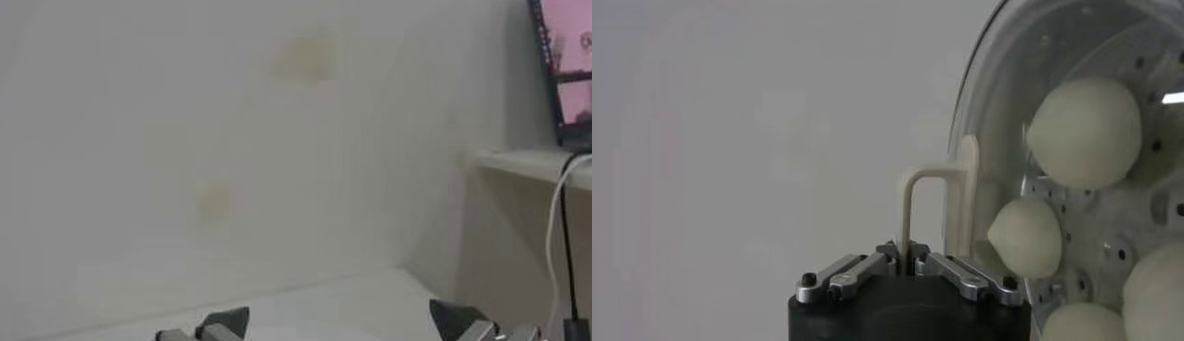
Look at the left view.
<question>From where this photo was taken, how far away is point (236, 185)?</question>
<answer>Estimated at 25.4 in.</answer>
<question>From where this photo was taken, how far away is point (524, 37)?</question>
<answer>Estimated at 28.8 in.</answer>
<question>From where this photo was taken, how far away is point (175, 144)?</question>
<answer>Estimated at 24.6 in.</answer>
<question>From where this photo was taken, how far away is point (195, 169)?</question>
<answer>Estimated at 24.9 in.</answer>
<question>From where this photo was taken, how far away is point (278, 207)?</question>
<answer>Estimated at 26.1 in.</answer>
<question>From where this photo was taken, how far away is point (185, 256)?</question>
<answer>Estimated at 25.1 in.</answer>
